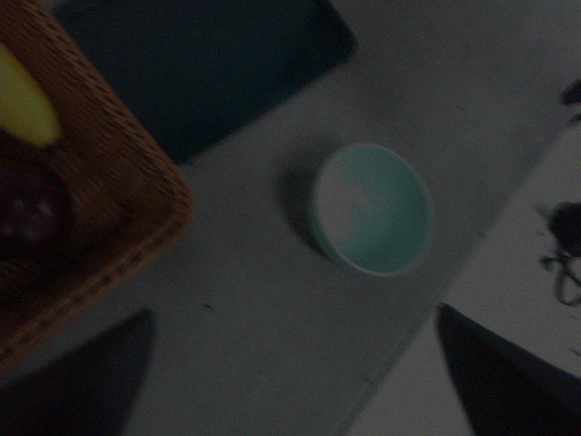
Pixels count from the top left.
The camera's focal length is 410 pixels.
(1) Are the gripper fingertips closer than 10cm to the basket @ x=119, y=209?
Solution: No.
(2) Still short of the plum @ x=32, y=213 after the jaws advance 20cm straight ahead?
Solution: No.
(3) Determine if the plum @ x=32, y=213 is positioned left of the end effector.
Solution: Yes.
